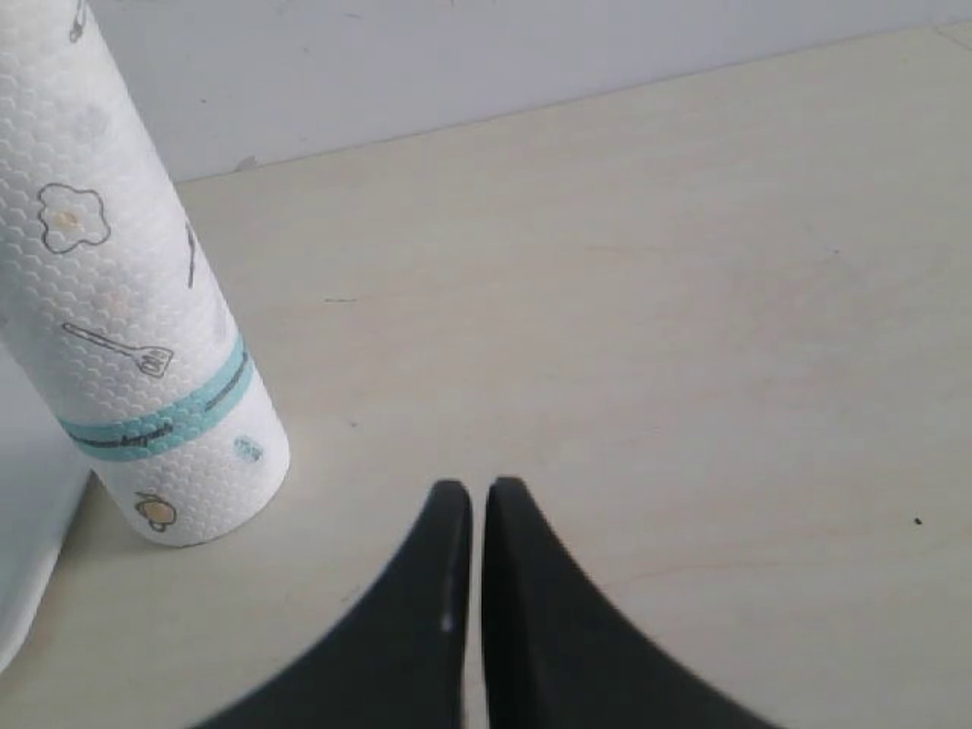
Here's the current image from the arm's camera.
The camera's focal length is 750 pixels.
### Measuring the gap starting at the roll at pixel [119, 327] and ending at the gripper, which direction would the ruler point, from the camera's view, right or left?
right

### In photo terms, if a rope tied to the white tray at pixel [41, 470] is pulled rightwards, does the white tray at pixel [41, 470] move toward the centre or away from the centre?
toward the centre

